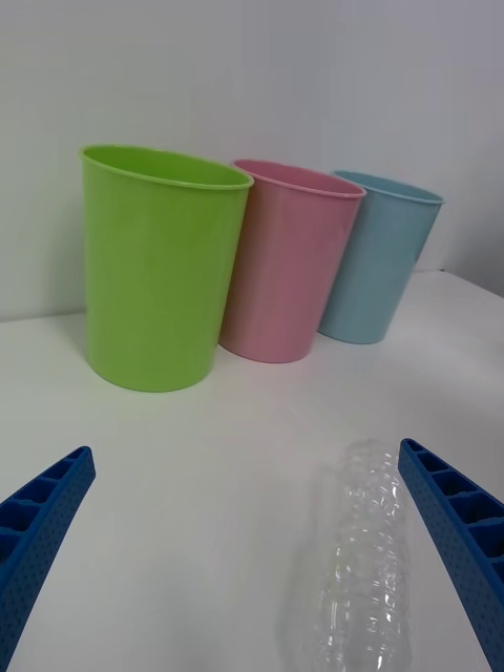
Suppose a fan blew on the green bin near <158, 267> from the side that faces the centre of the picture. Which way would it get pushed, right or left?
Options: left | right
left
Is more or less of the green bin near <158, 267> found on the photo's right half than on its left half?
Options: more | less
less
